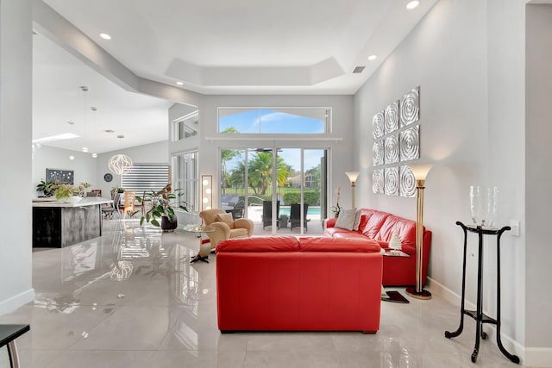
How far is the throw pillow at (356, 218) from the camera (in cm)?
478.5
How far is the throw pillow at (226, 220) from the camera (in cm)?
508.2
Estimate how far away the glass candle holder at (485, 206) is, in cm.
209.8
